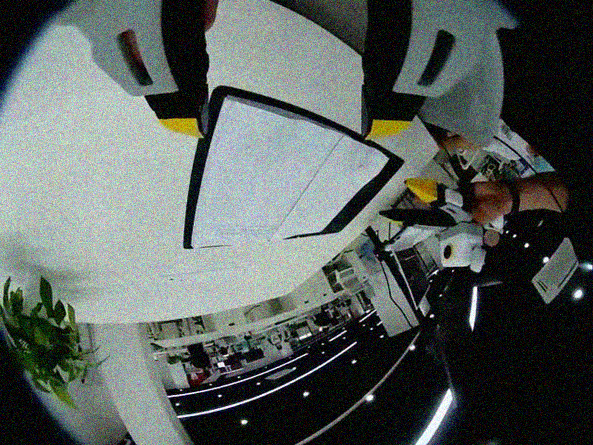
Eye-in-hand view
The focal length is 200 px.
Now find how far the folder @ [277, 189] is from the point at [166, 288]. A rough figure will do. 0.47 m
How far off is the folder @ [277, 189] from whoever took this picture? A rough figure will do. 0.33 m
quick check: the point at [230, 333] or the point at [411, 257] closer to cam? The point at [411, 257]
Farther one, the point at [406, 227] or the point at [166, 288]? The point at [406, 227]
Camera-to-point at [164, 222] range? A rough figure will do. 0.28 m
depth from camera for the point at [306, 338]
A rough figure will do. 5.25 m
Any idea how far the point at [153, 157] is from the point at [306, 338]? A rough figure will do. 6.38 m
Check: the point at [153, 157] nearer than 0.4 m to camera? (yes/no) Yes
